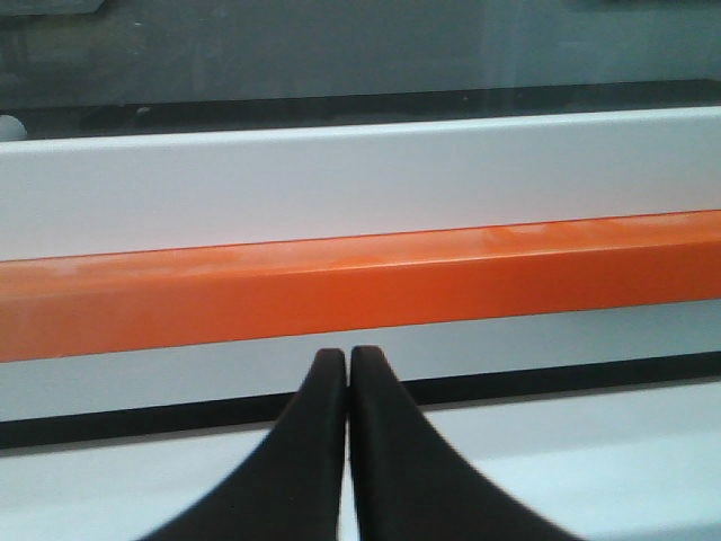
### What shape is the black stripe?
It is a long, thin, straight strip.

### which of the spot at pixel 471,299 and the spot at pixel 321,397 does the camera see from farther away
spot at pixel 471,299

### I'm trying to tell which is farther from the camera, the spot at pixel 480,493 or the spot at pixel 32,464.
spot at pixel 32,464

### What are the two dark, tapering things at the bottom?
They are the gripper's fingers.

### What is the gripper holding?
Nothing visible

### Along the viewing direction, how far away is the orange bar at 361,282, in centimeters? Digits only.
17.0

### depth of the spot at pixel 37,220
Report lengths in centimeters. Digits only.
17.0

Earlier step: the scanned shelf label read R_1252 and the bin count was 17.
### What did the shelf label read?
The shelf label read R_1252.

